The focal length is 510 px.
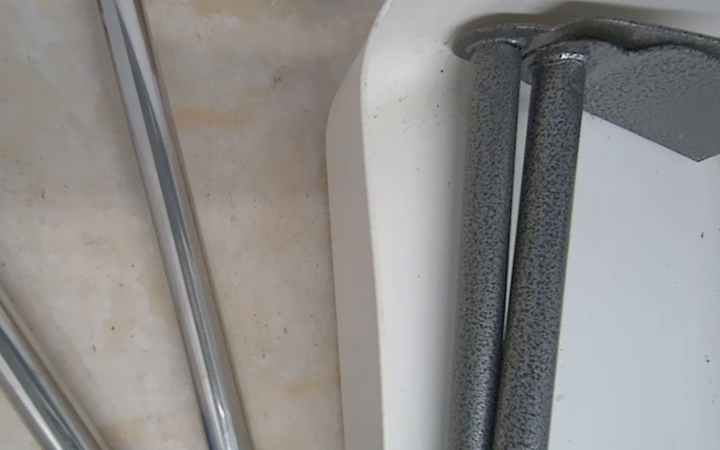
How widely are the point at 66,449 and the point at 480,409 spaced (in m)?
0.183

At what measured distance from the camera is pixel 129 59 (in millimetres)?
201

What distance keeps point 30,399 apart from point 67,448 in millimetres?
25

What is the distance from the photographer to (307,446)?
0.822 feet

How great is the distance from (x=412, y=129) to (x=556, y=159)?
0.215 ft

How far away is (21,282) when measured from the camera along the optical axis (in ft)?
0.672

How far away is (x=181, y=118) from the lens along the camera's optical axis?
23.4 centimetres

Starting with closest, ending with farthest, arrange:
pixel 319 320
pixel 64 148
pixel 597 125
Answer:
pixel 64 148 < pixel 319 320 < pixel 597 125

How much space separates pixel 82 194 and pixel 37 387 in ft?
0.268

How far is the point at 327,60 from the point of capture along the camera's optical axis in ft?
0.855

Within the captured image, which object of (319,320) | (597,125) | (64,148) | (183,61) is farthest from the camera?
(597,125)

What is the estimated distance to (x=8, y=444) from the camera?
200 millimetres

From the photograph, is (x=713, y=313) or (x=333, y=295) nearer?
(x=333, y=295)

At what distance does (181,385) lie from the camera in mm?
229

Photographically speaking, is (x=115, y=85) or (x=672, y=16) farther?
(x=672, y=16)

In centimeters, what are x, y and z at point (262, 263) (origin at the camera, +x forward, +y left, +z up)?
(24.6, 4.8, -1.8)

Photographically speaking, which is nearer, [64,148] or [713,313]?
[64,148]

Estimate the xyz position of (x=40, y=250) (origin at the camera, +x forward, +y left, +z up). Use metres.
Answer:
(0.208, 0.145, -0.011)

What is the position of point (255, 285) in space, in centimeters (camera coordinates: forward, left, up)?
(24.4, 5.2, -2.8)

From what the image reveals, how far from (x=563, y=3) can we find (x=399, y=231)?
116mm

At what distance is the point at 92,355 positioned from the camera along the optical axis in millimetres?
215

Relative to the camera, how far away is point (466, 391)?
0.251 meters

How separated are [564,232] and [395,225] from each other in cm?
7.3
